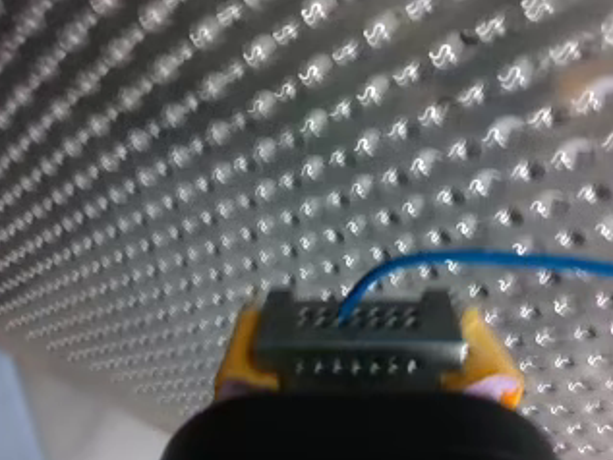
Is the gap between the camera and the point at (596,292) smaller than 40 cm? Yes.
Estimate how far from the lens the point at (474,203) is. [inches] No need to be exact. Its depth is about 8 in.
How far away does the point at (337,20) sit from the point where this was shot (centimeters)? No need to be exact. That's 17 cm.
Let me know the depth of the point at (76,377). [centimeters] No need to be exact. Looks like 49 cm.
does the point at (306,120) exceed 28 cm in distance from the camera No.
